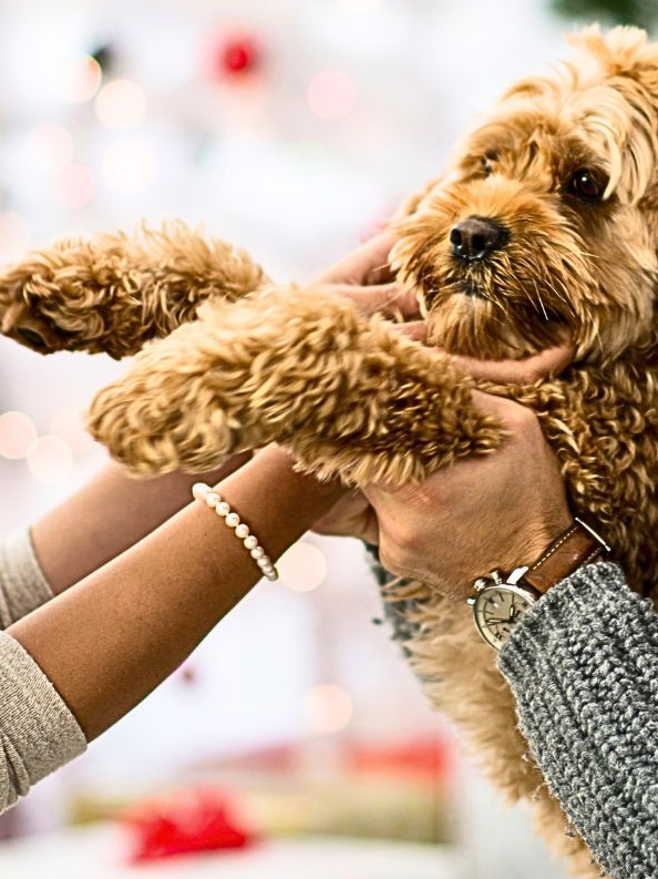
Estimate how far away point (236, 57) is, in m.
3.68
